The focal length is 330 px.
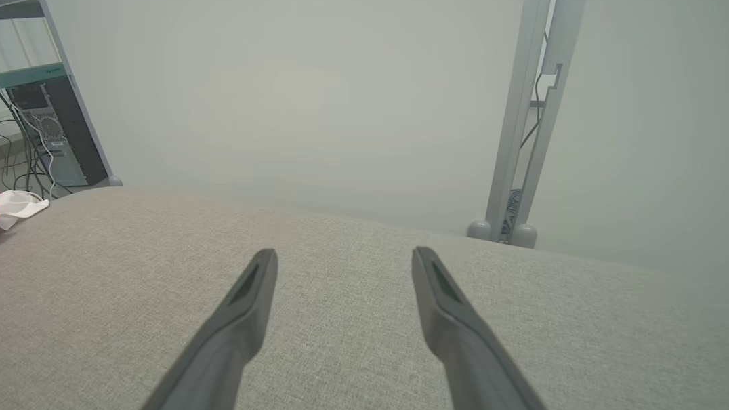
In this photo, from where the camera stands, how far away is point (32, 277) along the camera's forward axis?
0.28 metres

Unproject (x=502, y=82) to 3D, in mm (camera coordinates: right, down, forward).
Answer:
(201, -180, 519)

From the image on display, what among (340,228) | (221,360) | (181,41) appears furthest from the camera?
(181,41)

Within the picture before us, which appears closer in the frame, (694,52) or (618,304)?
(618,304)

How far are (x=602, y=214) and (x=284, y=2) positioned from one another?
618 millimetres

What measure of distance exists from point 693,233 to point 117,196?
2.836 feet

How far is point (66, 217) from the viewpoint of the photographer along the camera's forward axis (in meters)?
0.41

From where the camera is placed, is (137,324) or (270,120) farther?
(270,120)

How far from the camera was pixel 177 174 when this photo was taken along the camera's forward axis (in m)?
0.80

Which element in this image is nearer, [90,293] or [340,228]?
[90,293]

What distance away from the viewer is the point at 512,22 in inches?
19.15

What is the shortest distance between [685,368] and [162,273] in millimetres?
388

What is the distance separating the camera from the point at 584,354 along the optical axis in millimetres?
210

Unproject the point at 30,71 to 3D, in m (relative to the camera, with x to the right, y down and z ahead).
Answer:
(-1.144, -0.464, 1.061)

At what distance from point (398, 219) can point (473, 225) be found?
137mm

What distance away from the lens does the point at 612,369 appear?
0.20 metres

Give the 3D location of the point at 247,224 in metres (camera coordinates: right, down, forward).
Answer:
(-0.135, 0.022, 0.376)

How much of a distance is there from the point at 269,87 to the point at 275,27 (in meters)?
0.10

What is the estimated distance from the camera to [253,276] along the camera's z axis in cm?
9.2

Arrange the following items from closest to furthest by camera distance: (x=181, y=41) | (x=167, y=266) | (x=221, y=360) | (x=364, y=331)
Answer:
1. (x=221, y=360)
2. (x=364, y=331)
3. (x=167, y=266)
4. (x=181, y=41)

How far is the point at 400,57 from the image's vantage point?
1.794ft

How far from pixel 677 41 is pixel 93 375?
2.246ft

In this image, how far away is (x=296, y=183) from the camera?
0.70m
